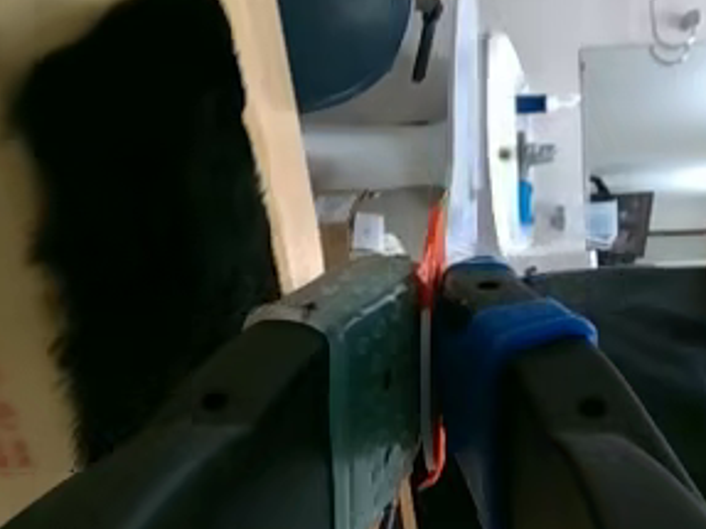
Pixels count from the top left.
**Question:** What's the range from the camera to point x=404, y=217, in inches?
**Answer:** around 99.8 inches

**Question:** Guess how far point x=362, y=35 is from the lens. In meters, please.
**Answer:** around 0.639 meters

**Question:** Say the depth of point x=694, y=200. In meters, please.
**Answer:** around 3.108 meters

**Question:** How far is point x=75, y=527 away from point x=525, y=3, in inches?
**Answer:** around 107.3 inches

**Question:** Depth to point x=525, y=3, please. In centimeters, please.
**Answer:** around 264.3 centimeters

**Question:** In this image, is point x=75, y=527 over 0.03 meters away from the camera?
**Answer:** yes

